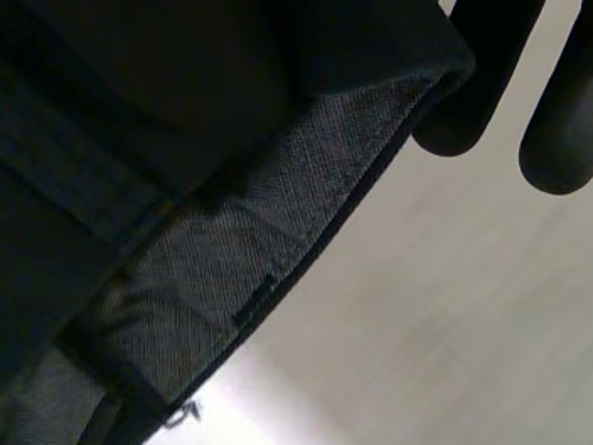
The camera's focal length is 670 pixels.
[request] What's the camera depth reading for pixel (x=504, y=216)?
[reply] 58.0 cm
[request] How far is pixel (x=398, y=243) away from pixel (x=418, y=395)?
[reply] 14.5 cm
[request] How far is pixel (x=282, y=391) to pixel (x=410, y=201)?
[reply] 22.3 cm
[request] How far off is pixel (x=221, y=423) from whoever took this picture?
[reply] 57.2 cm
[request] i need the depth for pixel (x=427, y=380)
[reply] 62.2 cm
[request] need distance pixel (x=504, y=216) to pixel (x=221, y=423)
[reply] 30.0 cm
